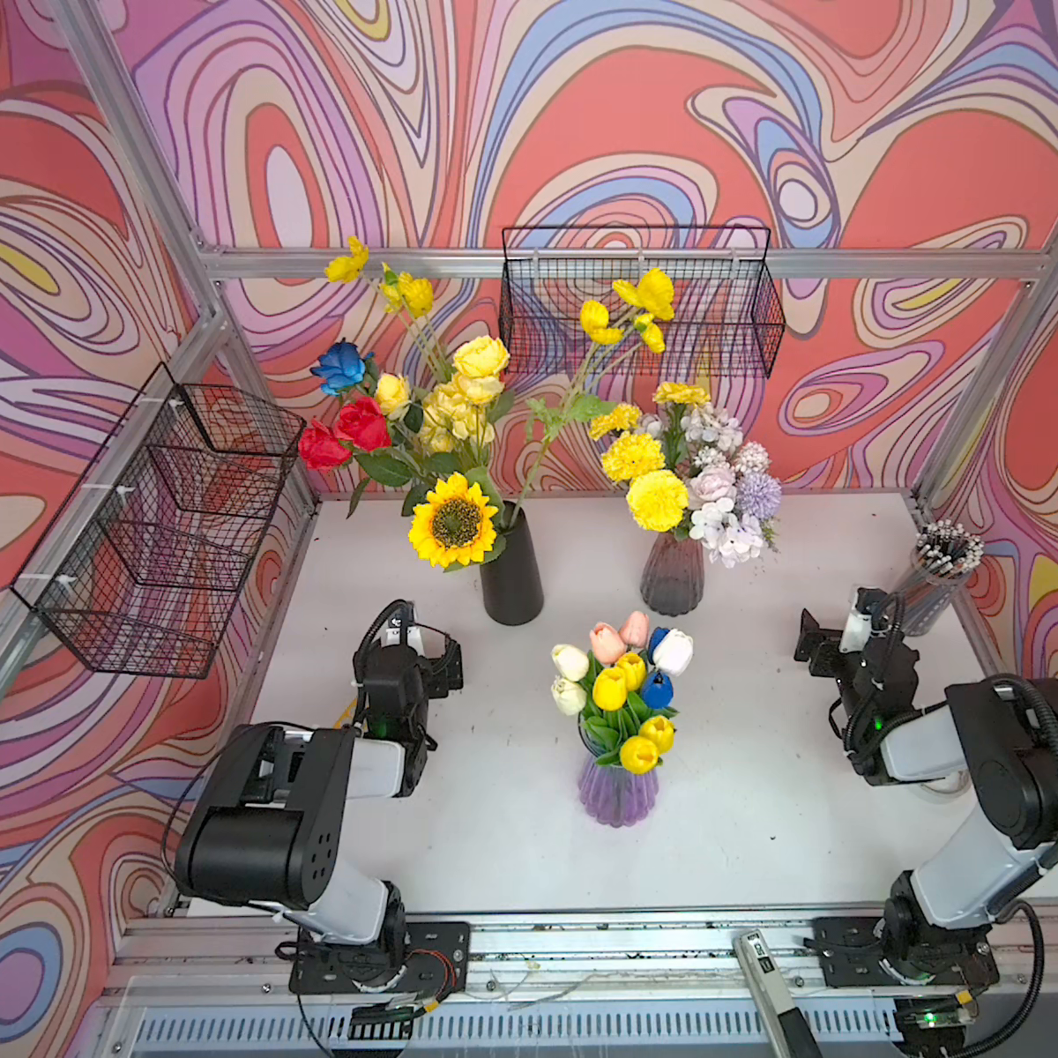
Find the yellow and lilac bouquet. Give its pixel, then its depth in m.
(682, 460), 0.919 m
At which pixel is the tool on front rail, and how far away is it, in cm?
(758, 970), 70.8 cm
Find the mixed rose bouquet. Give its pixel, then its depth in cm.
(438, 410), 76.4 cm
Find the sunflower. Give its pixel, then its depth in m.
(455, 524), 0.669 m
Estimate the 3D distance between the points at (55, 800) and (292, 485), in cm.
65.4
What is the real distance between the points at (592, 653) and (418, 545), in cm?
21.1
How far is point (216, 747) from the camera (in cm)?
96.4
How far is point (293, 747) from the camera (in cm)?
52.7
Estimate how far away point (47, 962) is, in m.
0.658
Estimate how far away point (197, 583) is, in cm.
76.4
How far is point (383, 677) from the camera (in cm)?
71.3
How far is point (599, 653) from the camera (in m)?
0.670
